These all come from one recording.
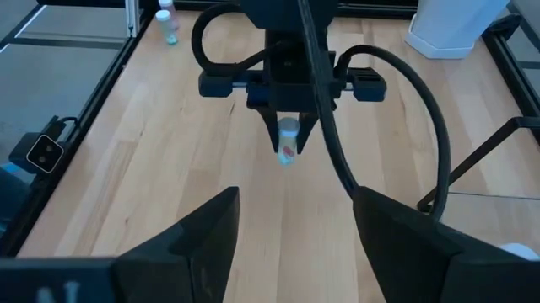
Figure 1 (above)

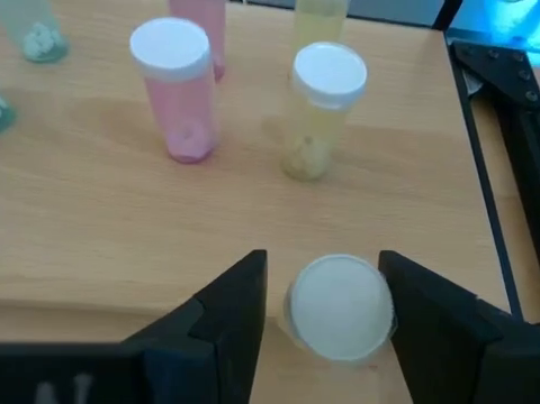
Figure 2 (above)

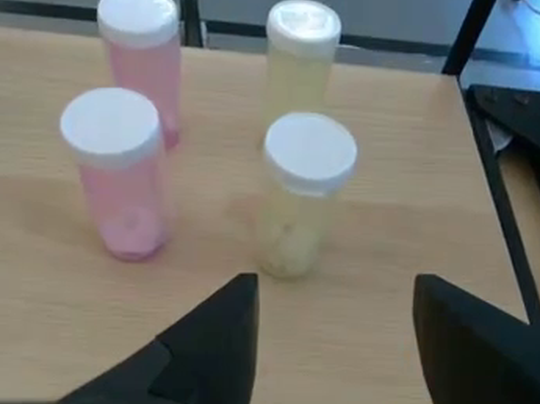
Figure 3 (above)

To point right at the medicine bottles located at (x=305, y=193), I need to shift 0.8 cm to the left and 0.8 cm up.
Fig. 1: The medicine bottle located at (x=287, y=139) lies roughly 20.9 cm from the fingertips.
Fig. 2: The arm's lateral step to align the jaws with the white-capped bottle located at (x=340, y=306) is 0.1 cm to the right.
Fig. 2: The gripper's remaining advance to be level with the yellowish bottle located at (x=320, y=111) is 3.8 cm.
